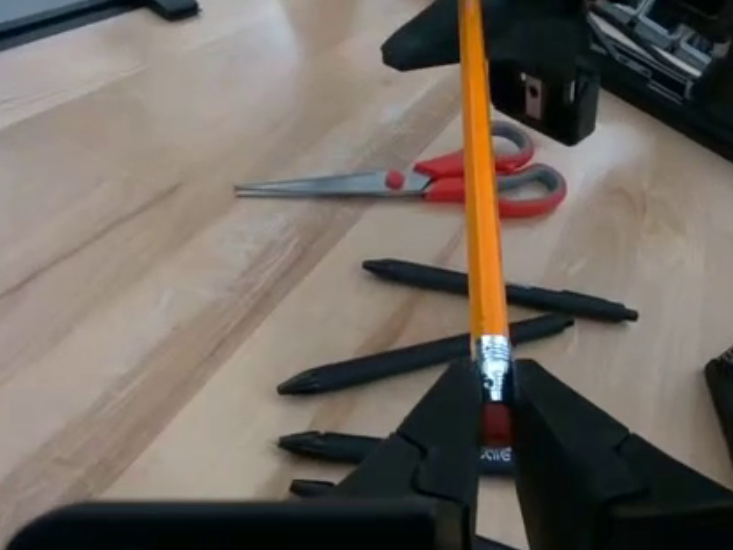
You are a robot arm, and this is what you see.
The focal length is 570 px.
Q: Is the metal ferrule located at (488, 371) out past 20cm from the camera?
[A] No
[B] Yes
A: A
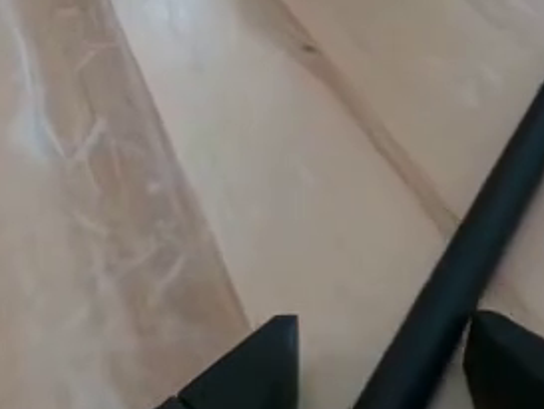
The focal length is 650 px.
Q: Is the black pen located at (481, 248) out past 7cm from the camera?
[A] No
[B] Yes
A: B
